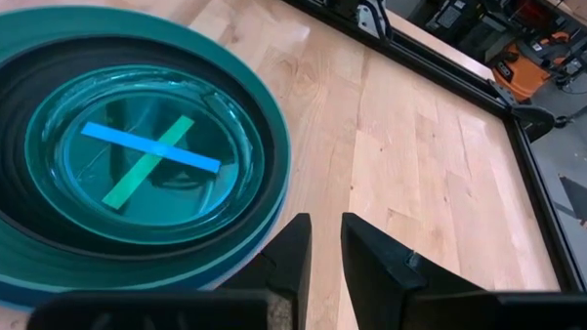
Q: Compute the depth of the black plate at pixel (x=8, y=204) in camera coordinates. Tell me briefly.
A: It's roughly 16.9 cm from the lens.
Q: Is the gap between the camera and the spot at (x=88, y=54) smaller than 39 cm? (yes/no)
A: yes
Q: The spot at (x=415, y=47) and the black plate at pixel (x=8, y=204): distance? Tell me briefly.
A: They're about 59.2 cm apart.
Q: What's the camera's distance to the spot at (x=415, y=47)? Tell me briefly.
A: Somewhere near 56.6 cm.
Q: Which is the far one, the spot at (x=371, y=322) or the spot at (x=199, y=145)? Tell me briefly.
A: I think the spot at (x=199, y=145).
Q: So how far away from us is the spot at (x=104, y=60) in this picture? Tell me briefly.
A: Close to 24.8 cm.
